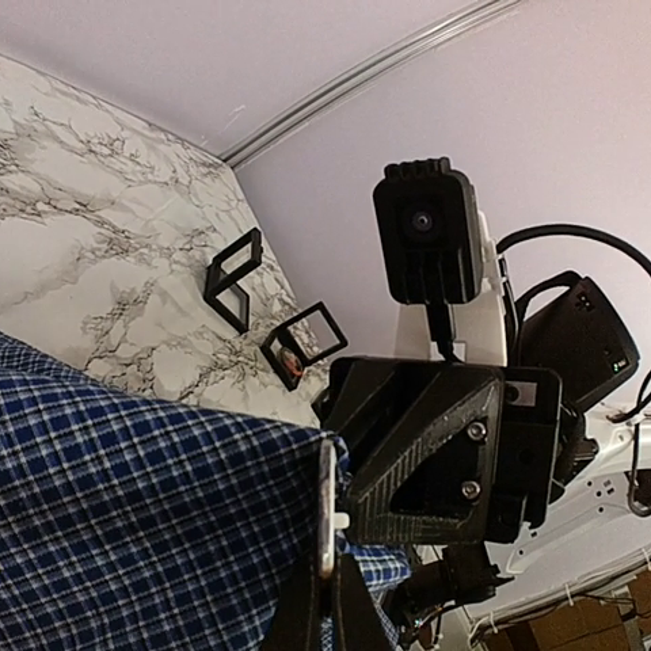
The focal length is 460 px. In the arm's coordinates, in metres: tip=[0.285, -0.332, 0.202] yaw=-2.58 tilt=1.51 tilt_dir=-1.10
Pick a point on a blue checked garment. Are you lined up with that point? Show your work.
Blue checked garment: at (61, 511)
Where the gripper would land if lowered straight down: (262, 590)
Gap right in the picture ≈ -0.045 m
Gap up in the picture ≈ 0.002 m
Picture right, in the arm's axes = (cos(yaw), sin(yaw)) = (cos(-2.58), sin(-2.58)) = (-0.846, -0.533)
Picture up, in the arm's axes = (-sin(yaw), cos(yaw)) = (0.533, -0.846)
Move = gap right · picture right + gap up · picture up = -0.045 · (-0.846, -0.533) + 0.002 · (0.533, -0.846) = (0.039, 0.022) m
New position = tip + move = (0.285, -0.332) + (0.039, 0.022) = (0.324, -0.310) m
Distance to move = √(0.039² + 0.022²) = 0.045 m
Lined up (within 0.02 m)? 0.045 ≥ 0.02, so no
